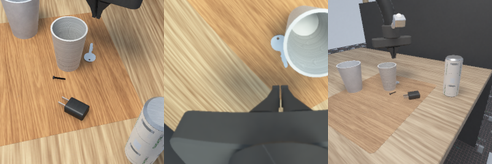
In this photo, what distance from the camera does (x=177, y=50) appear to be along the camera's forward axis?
27.1 centimetres

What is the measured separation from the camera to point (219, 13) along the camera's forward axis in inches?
8.73

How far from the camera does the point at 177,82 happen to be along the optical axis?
31.3 centimetres

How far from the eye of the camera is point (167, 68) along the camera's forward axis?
0.976 ft

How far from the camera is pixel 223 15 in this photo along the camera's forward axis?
0.731 ft

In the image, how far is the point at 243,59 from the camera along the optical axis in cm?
25.8

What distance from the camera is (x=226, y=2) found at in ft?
0.693
